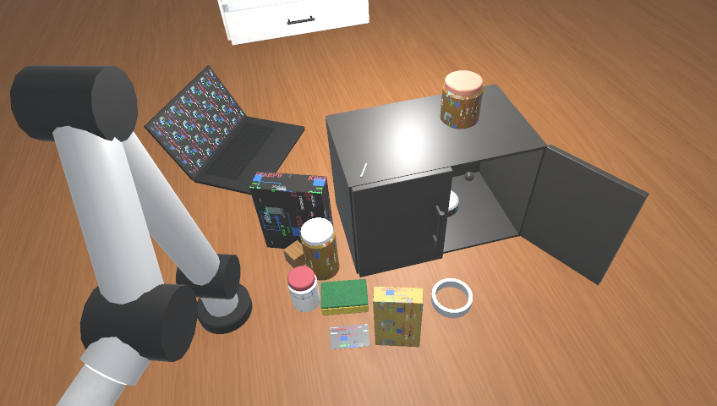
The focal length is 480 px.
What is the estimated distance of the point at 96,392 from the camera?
1.818 ft

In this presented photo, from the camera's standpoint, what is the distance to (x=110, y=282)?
0.576 metres

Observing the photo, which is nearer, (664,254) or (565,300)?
(565,300)

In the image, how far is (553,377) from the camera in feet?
3.212

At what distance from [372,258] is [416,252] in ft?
0.362

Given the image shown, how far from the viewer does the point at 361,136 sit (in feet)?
3.540

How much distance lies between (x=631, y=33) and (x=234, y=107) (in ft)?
5.223

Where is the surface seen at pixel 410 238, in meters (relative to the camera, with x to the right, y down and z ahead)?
(0.121, 0.081, 1.109)

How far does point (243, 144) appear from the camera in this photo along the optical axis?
1.542 metres

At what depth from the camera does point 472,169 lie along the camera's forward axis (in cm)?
139.1

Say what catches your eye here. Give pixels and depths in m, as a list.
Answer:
- sponge (344, 297): 1.096 m
- jar (320, 248): 1.078 m
- box (397, 315): 0.953 m

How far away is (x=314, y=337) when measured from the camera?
106.9 cm

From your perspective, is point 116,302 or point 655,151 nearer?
point 116,302

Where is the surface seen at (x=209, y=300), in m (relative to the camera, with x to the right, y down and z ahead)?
(-0.321, 0.210, 1.030)

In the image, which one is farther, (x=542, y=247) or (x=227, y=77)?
(x=227, y=77)

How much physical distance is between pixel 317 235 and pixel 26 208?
3.092 feet

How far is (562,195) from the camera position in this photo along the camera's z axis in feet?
3.477

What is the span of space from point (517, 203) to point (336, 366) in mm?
596
